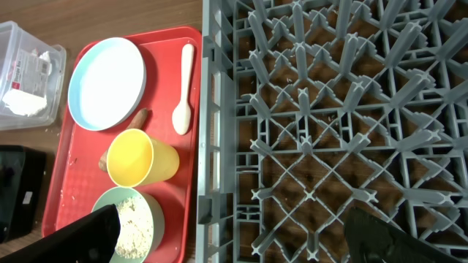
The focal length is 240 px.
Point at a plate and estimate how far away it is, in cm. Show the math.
Position in the image: (107, 81)
Edges: (85, 129), (129, 41)
Size in the image = sqrt((129 - 85)**2 + (129 - 41)**2) = 98 px
Real size ~ 18.3 cm
Depth = focal length * real size / size in the image = 240 * 18.3 / 98 = 44.8 cm
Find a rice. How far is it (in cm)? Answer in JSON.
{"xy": [135, 237], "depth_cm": 36.4}
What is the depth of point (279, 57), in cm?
32.5
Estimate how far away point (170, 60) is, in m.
0.424
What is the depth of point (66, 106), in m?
0.471
